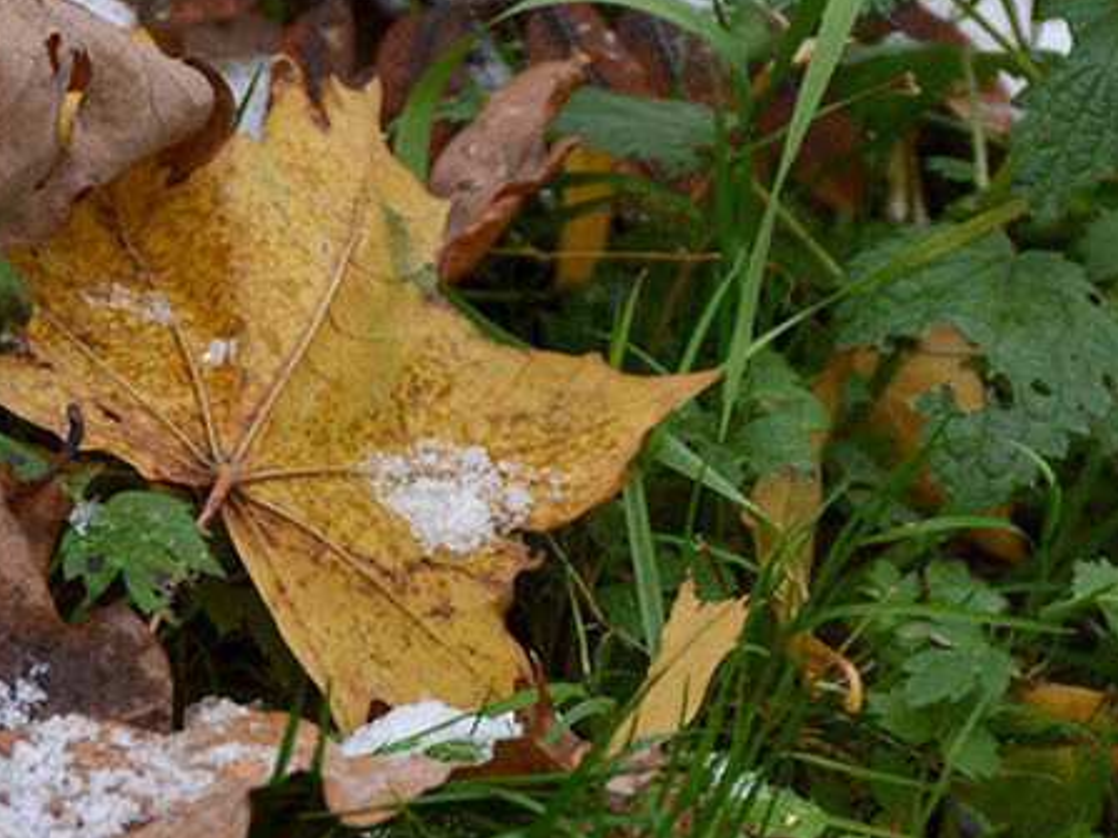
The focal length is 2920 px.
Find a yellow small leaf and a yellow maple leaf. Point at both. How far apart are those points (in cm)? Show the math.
Yellow small leaf: at (684, 664), depth ≈ 44.2 cm
Yellow maple leaf: at (326, 393), depth ≈ 45.5 cm
Gap across the image ≈ 6.9 cm
Depth gap = 45.5 - 44.2 = 1.3 cm
Distance = √(gap across the image² + depth gap²) = √(6.9² + 1.3²) = 7.0 cm
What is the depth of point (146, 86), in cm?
45.7
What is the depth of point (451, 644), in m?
0.439
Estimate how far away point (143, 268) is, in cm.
46.2
